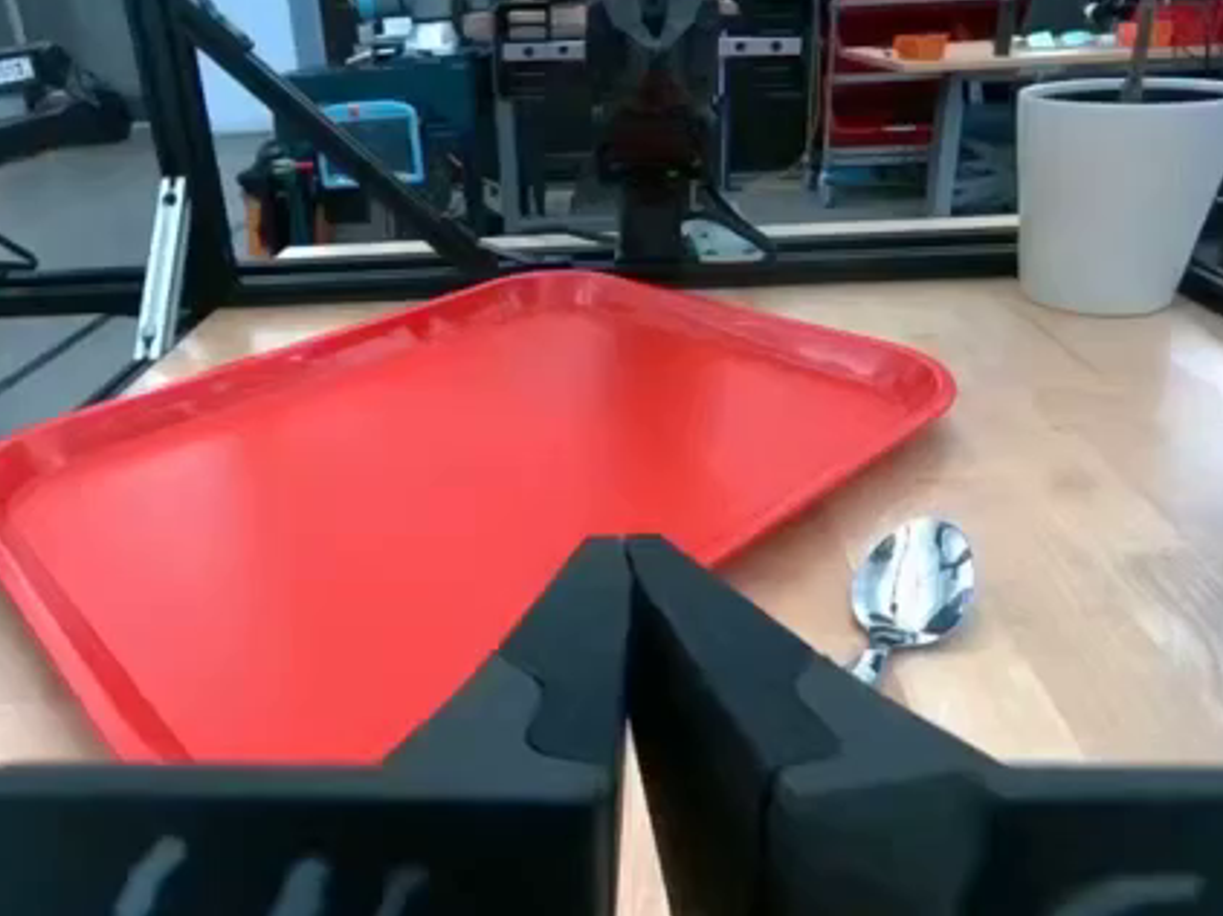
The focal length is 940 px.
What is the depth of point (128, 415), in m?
0.527
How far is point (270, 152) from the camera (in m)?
2.899
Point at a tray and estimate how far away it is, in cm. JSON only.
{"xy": [279, 534], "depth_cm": 42.7}
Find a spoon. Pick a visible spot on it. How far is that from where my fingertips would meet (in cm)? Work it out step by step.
Where the fingertips would meet: pixel (614, 571), depth: about 10.9 cm
Spoon: pixel (911, 589), depth: about 34.4 cm
Forward = object depth - fingertip depth = 34.4 - 10.9 = 23.5 cm
Right of the fingertips: about 13.3 cm
Down from the fingertips: about 4.7 cm
Total distance = sqrt(forward^2 + right^2 + down^2) = sqrt(23.5^2 + 13.3^2 + 4.7^2) = 27.4 cm
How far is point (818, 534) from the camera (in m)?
0.399
